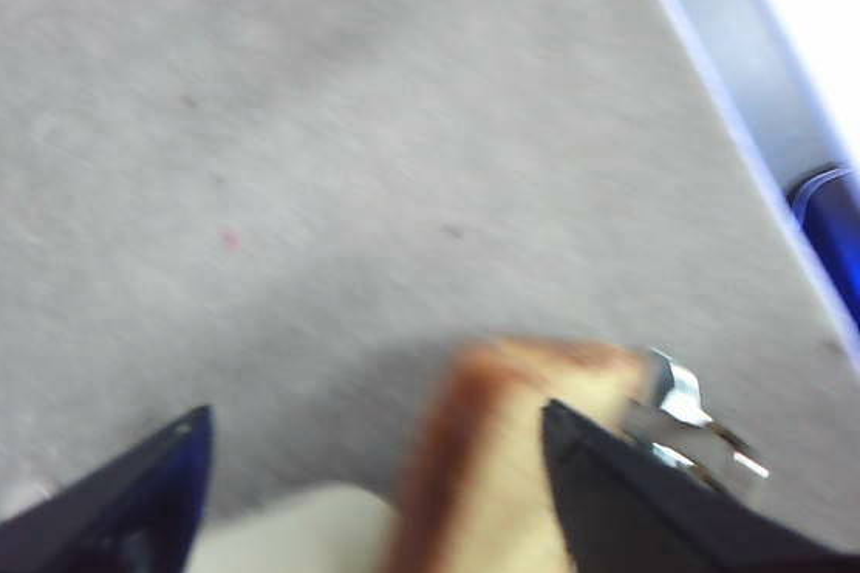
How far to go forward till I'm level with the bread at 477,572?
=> roughly 4.5 centimetres
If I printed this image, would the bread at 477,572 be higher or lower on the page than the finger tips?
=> lower
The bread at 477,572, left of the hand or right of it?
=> right
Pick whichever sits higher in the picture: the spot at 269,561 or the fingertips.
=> the fingertips
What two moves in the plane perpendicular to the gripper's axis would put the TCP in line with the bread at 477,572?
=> 2.9 centimetres right; 7.7 centimetres down
